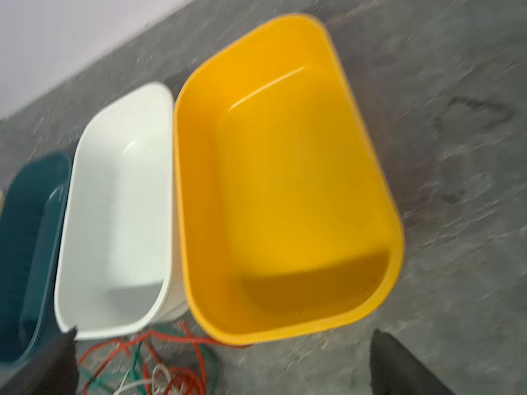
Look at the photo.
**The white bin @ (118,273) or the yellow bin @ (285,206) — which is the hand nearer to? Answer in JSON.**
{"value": "yellow bin"}

